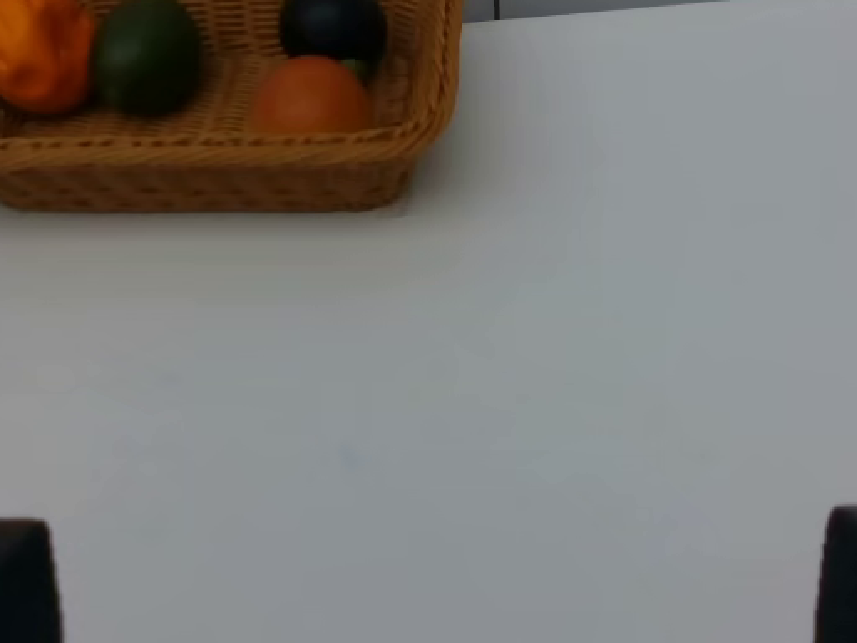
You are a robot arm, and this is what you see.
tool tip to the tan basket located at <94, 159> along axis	390 millimeters
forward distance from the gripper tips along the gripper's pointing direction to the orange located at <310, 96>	440 millimeters
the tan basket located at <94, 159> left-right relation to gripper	left
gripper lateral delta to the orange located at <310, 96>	left: 43 millimeters
